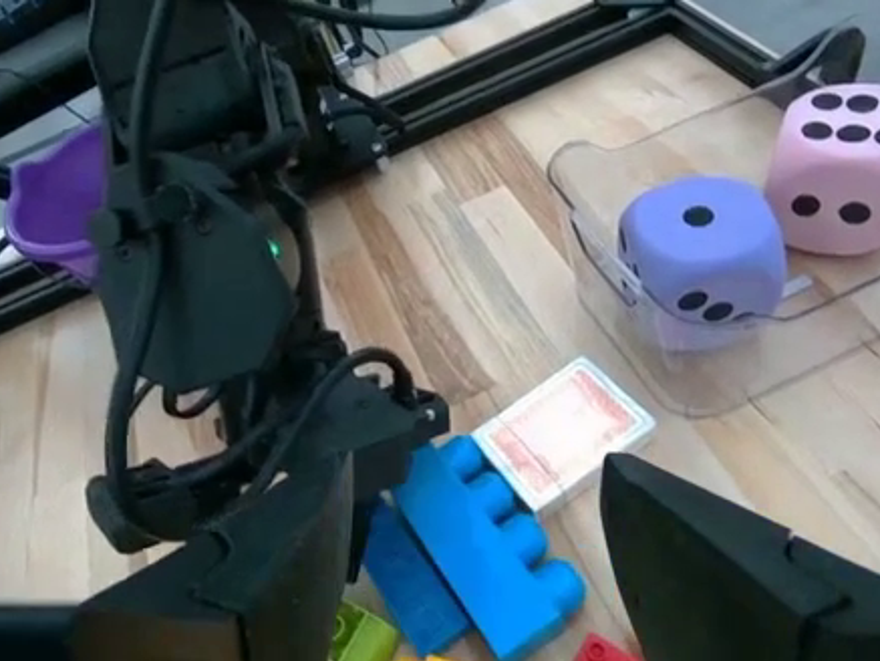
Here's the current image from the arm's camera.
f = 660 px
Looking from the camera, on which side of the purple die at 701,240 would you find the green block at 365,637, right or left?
Left.
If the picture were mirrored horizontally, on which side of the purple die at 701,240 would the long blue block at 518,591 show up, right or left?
Right.
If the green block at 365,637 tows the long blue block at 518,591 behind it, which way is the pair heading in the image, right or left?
Left.
